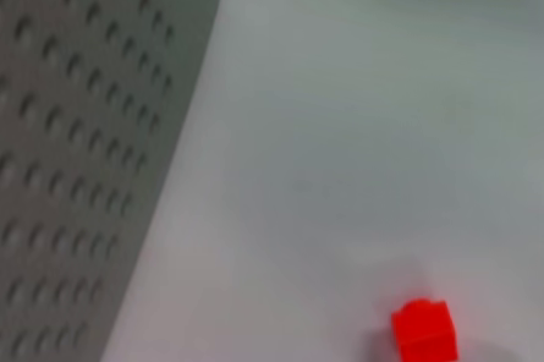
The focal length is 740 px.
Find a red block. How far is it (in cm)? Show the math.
Pixel: (424, 333)
Edges: (394, 339), (452, 327)
Size in the image = sqrt((452 - 394)^2 + (339 - 327)^2) = 59 px
Actual size ≈ 1.5 cm
Distance from the camera = focal length * actual size / size in the image = 740 * 1.5 / 59 = 18.8 cm
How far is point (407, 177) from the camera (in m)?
0.220
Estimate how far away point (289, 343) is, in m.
0.209
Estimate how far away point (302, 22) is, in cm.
23.2
